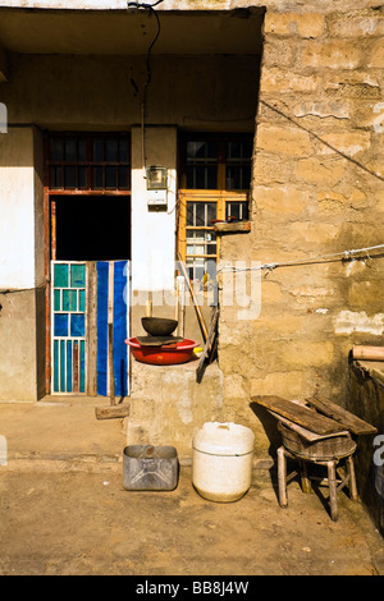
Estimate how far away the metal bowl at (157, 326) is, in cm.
513.7
